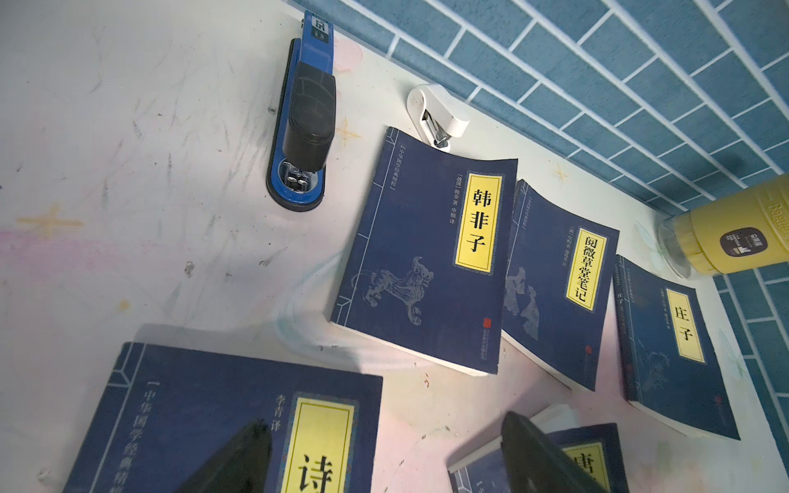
The estimated width of the cover at (x=420, y=296) is 12.6 cm.
The estimated length of the cover at (x=420, y=296) is 17.9 cm.
From the viewpoint of this photo, the yellow label at (x=590, y=247) is 31.2 cm away.
Along the camera's viewing axis, the small white staple remover at (x=437, y=111) is 26.1 cm out.
The cover at (x=420, y=296) appears at a camera distance of 21.4 cm.
From the small white staple remover at (x=437, y=111) to the yellow label at (x=590, y=247) it is 22.3 cm.
